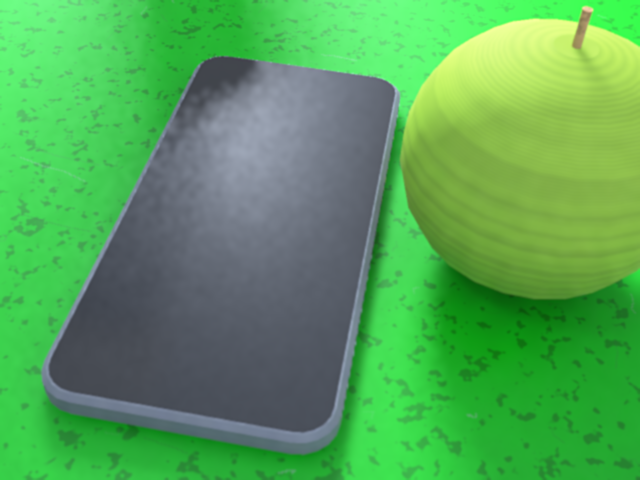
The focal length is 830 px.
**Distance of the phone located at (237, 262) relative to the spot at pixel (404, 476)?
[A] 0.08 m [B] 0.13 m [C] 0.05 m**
A

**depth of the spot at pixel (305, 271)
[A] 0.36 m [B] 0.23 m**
B

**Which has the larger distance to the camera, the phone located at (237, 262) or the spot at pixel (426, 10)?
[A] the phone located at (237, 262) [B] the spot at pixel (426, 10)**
B

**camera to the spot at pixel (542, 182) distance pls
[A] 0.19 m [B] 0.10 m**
A

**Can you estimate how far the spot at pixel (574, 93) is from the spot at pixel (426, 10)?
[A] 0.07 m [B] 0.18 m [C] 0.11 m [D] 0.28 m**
B

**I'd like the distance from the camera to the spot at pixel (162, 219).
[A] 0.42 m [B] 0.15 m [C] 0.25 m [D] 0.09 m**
C

